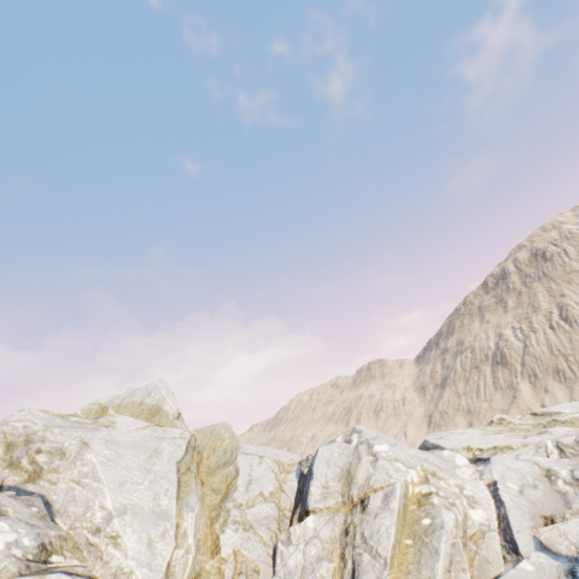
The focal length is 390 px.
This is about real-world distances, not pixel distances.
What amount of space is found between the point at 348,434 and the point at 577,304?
69261 mm

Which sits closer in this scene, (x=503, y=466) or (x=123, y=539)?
(x=123, y=539)

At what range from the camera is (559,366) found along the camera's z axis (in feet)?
192

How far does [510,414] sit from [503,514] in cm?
5432

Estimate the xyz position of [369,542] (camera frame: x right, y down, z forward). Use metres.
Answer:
(2.57, 7.98, 11.75)

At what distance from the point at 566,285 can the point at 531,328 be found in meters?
12.1

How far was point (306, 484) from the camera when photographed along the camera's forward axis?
15.9m

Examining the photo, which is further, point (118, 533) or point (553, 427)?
point (553, 427)

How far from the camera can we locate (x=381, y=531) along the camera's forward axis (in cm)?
1178

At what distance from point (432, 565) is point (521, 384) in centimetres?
6329

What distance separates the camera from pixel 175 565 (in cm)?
1149

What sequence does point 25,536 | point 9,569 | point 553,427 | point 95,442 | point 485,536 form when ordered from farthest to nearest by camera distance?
1. point 553,427
2. point 95,442
3. point 485,536
4. point 25,536
5. point 9,569

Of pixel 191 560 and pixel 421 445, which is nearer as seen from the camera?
pixel 191 560

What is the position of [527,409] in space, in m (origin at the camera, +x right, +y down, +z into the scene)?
(36.99, 18.68, 56.45)

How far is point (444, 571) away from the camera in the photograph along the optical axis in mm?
10533

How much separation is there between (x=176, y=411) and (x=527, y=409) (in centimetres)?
5844

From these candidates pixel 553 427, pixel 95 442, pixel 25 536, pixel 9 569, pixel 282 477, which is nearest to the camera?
pixel 9 569

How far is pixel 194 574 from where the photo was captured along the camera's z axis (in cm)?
1176

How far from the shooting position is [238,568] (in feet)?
40.3

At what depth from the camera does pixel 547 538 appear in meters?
12.0

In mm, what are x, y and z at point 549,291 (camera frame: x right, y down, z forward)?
(53714, 566, 75482)

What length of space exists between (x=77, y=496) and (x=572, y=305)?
260 feet

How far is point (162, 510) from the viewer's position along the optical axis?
12.8 metres
